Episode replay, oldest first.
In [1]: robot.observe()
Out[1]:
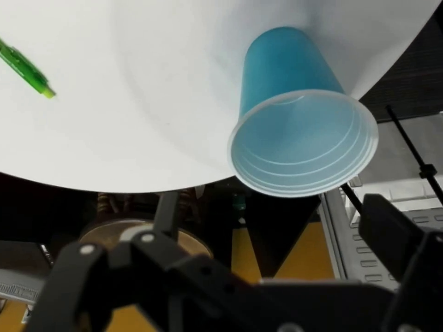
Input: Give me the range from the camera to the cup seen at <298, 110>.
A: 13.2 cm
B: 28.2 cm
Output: B
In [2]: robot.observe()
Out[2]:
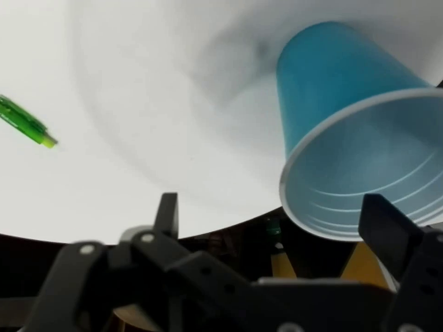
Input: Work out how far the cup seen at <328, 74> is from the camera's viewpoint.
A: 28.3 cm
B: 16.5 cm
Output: B
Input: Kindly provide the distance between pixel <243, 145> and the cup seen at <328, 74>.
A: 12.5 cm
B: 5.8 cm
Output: A
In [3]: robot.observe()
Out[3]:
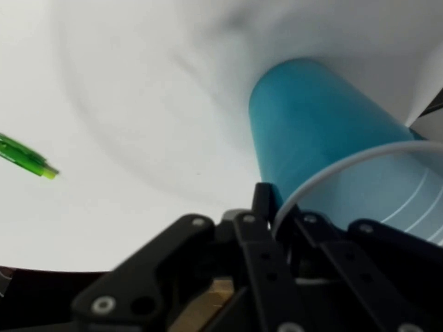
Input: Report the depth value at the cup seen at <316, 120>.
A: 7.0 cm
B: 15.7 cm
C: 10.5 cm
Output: B
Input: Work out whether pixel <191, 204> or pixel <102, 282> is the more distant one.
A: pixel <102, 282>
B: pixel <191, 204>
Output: B
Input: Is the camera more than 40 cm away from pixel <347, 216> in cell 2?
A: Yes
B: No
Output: B
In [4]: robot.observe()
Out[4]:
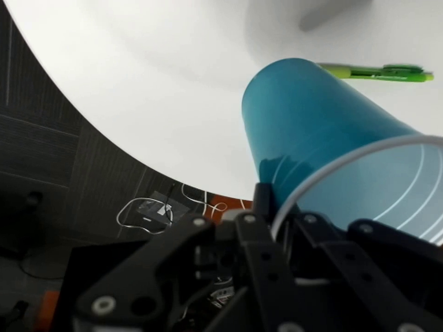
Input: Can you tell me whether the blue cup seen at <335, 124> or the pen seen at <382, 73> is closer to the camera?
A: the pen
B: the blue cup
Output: B
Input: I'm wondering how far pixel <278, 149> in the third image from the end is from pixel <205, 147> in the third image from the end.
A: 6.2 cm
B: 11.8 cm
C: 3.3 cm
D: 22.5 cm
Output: A
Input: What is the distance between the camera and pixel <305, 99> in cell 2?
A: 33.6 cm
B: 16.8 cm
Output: B
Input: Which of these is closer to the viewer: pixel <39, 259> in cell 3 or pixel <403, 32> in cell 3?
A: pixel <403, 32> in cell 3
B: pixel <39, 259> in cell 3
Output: A
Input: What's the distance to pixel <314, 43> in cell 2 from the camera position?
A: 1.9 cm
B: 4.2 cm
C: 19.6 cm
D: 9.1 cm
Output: C
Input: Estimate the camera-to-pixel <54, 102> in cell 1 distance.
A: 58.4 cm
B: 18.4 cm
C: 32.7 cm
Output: C
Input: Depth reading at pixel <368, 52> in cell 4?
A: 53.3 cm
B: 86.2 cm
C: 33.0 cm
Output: C
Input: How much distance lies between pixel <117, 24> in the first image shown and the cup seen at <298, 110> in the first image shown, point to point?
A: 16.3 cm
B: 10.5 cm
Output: A
